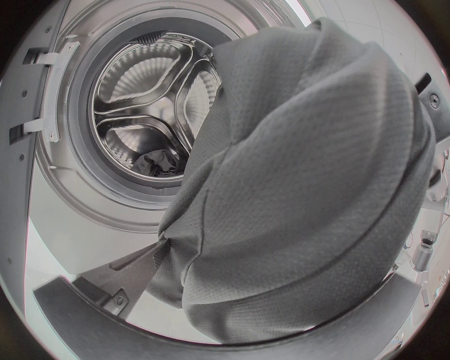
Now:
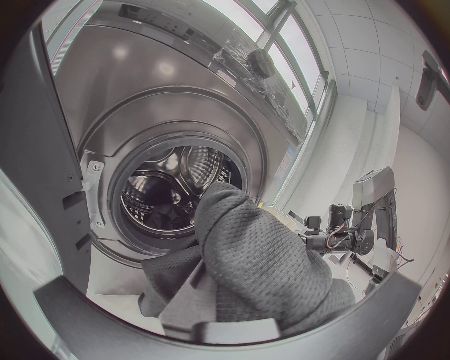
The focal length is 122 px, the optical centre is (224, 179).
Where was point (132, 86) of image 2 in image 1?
out of view
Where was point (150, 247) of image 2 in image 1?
[122, 188]
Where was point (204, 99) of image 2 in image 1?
out of view
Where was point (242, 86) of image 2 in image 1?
out of view
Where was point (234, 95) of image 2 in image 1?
out of view
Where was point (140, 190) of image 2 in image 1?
[130, 145]
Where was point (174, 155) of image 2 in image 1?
[169, 98]
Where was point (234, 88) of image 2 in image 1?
out of view
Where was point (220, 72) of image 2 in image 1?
out of view
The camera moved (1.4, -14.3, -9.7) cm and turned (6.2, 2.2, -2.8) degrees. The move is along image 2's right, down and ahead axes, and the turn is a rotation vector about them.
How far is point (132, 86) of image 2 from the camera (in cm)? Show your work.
In image 1: out of view, so can't triangulate
Depth: about 10.4 cm
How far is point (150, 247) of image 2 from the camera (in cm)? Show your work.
In image 1: (122, 188)
Lens distortion: too large to triangulate
Depth: about 24.5 cm
